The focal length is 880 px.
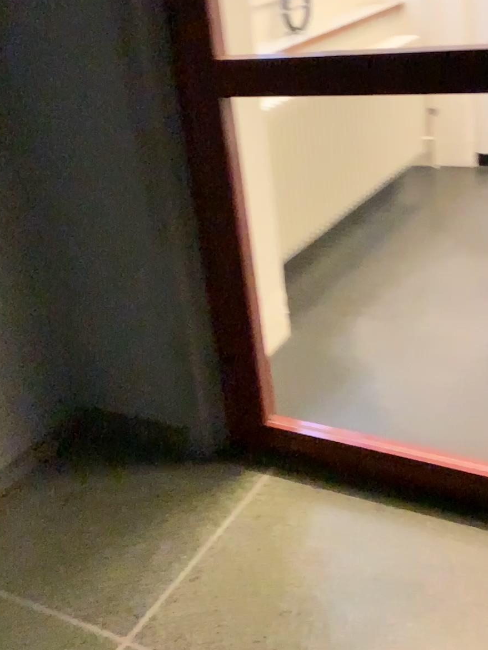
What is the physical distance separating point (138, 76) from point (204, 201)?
0.34 meters

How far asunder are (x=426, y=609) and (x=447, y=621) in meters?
0.05

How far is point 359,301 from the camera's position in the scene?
129 inches

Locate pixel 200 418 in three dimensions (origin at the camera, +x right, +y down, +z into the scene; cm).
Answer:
(-12, 25, 247)

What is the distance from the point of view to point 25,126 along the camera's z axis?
232 cm

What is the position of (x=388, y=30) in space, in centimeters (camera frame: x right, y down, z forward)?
(72, -145, 427)

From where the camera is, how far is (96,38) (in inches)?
81.5

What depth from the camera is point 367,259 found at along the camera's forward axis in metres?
3.62

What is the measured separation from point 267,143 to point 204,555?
1.70 metres

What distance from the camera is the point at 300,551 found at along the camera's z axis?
211 centimetres

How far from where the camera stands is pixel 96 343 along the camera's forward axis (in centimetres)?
254

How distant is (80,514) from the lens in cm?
234

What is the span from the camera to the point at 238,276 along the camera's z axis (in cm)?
226

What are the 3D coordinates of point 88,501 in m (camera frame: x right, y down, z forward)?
(-0.41, 0.46, 2.39)

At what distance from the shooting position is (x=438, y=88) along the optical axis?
5.55 ft

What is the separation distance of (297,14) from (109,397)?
2.28 m
